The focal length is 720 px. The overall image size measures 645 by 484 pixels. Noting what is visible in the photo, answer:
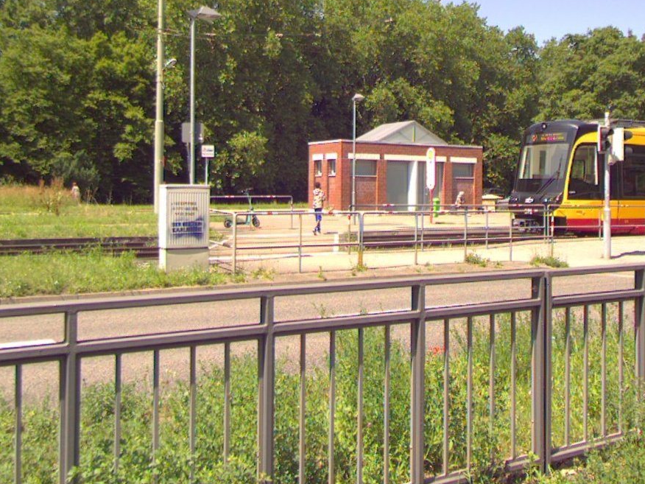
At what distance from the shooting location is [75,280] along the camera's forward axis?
10441mm

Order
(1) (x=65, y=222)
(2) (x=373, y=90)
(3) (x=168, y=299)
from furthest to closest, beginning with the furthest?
(2) (x=373, y=90) > (1) (x=65, y=222) > (3) (x=168, y=299)

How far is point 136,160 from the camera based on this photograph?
53544 mm

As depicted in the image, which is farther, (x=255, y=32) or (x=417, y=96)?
(x=417, y=96)

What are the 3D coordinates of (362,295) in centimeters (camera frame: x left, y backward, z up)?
(-57, -1041, -72)

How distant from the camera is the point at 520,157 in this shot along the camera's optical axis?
72.8 feet

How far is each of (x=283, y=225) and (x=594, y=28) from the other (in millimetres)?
53337

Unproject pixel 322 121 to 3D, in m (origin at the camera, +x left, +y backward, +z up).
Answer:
(-0.06, -68.34, 11.00)

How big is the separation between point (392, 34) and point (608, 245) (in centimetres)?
5477

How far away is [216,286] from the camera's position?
1130cm

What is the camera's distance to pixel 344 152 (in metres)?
32.7

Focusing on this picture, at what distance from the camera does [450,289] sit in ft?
36.2

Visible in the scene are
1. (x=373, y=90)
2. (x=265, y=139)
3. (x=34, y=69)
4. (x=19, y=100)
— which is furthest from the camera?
(x=373, y=90)

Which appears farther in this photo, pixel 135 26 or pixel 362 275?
pixel 135 26

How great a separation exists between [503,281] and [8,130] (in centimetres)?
4401

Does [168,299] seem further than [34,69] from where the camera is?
No

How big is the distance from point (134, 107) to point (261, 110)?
1659cm

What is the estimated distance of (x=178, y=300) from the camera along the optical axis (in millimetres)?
10035

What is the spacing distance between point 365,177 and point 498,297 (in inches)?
930

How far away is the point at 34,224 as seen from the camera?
760 inches

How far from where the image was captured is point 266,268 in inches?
484

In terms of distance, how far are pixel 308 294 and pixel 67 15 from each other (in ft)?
176

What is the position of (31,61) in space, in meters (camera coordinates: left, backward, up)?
(19.57, -47.88, 11.64)
